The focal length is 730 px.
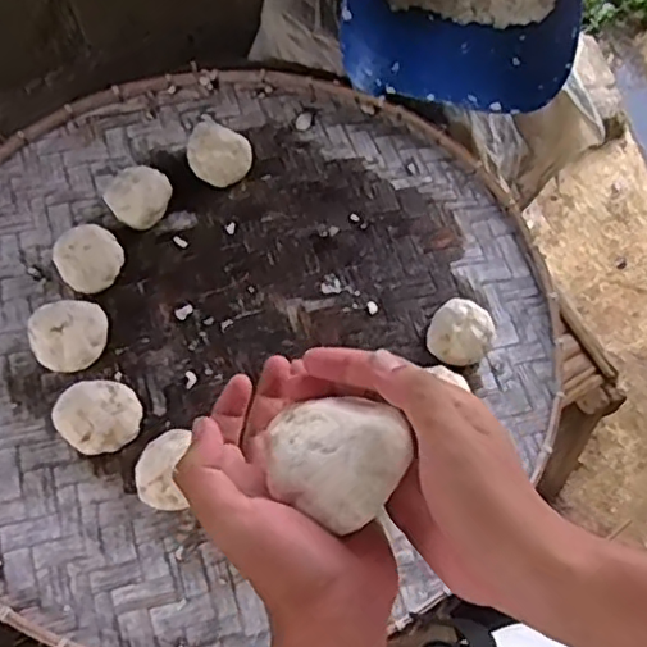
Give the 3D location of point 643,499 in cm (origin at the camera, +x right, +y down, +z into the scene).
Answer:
(60.9, 33.4, 133.1)

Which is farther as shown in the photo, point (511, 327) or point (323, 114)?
point (323, 114)

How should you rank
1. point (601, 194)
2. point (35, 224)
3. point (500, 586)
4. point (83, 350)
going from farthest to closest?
point (601, 194), point (35, 224), point (83, 350), point (500, 586)

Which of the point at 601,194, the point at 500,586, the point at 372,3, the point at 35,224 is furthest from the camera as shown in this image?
the point at 601,194

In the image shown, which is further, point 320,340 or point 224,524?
point 320,340

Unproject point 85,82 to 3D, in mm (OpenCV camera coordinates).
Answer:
(-312, -317, 1014)

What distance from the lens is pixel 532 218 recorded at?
155.7 cm

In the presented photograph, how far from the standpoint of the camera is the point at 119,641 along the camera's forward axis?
2.233 ft

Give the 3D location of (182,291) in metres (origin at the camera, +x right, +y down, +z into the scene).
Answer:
(-0.156, -0.035, 0.838)

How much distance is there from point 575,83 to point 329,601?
0.901m

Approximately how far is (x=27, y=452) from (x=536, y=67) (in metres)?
0.745

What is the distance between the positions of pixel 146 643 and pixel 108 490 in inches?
6.00

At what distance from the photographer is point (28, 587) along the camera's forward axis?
69.6 cm

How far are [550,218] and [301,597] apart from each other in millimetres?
1382

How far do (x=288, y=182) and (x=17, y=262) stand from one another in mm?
319

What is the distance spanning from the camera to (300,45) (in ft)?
3.244

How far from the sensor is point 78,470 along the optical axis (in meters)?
0.751

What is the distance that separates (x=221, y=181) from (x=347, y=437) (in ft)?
1.906

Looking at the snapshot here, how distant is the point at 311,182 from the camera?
35.26 inches

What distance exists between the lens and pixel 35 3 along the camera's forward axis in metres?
0.922

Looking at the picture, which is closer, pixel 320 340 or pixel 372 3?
pixel 320 340

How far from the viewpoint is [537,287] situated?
85.0 centimetres

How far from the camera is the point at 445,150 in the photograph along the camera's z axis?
92.4 cm
